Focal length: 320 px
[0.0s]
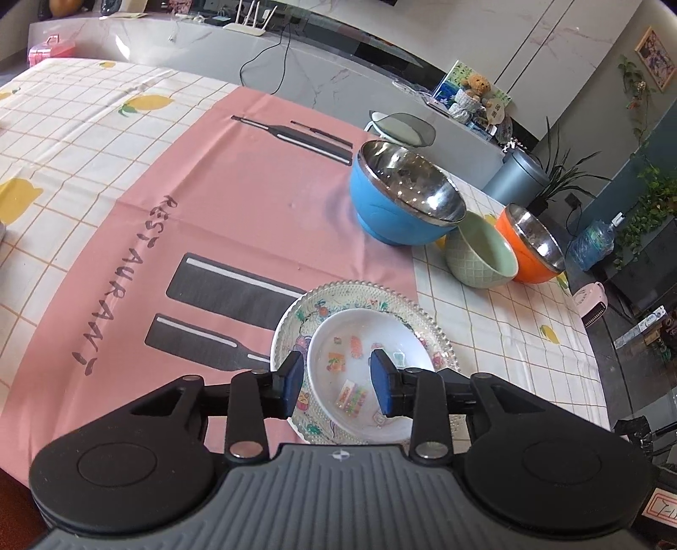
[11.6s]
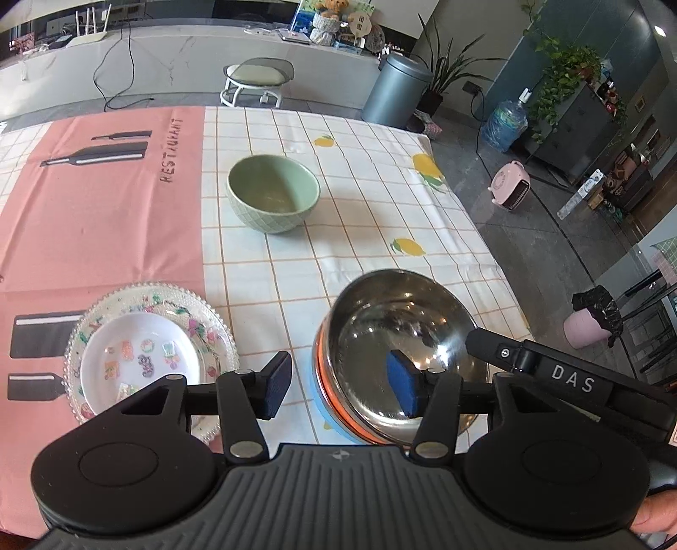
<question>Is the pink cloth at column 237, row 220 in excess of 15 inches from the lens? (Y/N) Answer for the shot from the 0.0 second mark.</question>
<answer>N</answer>
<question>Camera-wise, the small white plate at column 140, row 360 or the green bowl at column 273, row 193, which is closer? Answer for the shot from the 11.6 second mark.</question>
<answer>small white plate</answer>
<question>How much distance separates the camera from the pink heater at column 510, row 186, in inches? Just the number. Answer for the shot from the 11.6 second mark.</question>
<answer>54.3</answer>
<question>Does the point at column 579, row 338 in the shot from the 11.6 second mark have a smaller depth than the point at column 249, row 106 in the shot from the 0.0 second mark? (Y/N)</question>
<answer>N</answer>
